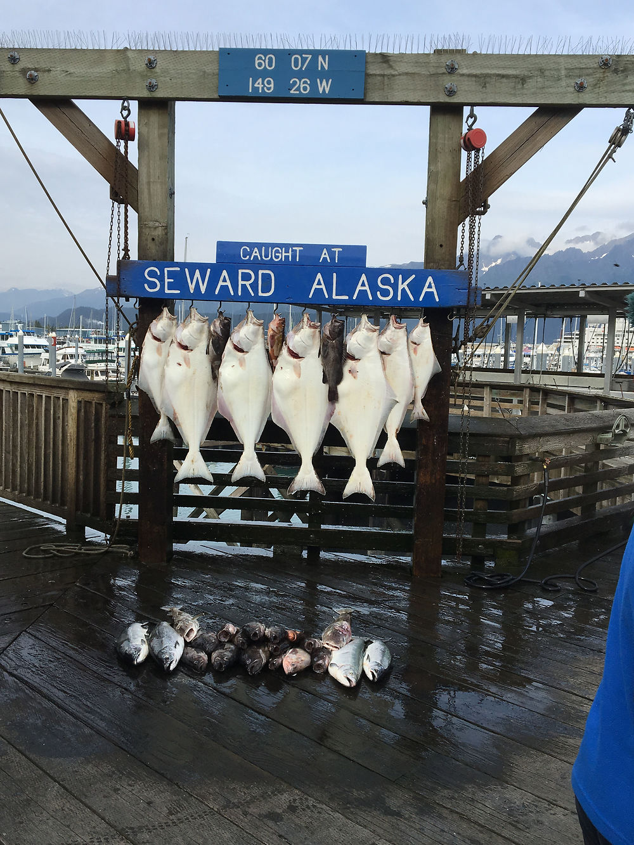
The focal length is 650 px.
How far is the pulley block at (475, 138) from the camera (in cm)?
409.4
